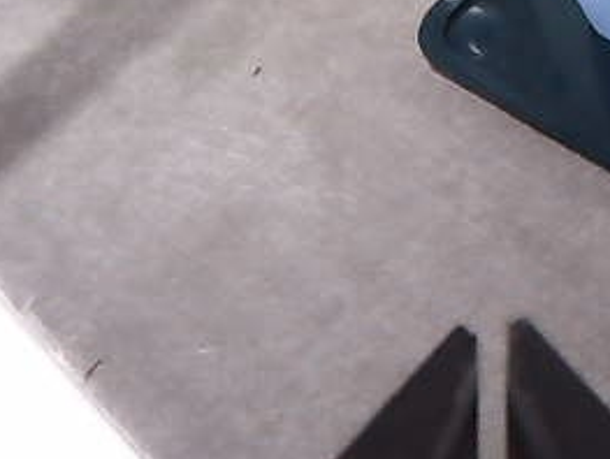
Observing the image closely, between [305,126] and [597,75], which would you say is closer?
[597,75]

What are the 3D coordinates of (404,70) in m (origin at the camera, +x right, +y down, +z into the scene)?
(0.044, -0.071, 0.468)

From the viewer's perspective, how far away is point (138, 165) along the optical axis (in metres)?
0.511

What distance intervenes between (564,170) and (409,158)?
0.070 m

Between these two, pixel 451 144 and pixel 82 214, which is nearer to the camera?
pixel 451 144

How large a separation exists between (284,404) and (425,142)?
0.121 metres

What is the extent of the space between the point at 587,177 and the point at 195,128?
19.7 centimetres

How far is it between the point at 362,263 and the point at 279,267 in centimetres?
3.7

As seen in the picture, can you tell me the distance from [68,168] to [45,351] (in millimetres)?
99

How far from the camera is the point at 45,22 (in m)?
0.606

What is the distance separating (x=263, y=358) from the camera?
422 mm

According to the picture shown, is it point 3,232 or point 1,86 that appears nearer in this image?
point 3,232

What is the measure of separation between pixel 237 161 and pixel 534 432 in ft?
1.301

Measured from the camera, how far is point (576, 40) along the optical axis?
43.0 cm

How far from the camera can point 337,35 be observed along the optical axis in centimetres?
49.9

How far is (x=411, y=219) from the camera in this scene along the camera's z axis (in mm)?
424

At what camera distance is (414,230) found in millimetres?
421

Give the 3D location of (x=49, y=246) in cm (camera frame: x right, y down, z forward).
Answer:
(-11.3, 0.6, 50.7)

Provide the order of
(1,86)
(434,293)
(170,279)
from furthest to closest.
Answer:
(1,86) → (170,279) → (434,293)

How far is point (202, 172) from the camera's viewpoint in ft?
1.610

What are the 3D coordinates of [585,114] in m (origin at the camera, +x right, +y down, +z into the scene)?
(0.112, -0.045, 0.408)

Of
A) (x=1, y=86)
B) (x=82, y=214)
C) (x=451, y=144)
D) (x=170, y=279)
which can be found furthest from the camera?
(x=1, y=86)

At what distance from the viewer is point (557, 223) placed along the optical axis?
0.392m
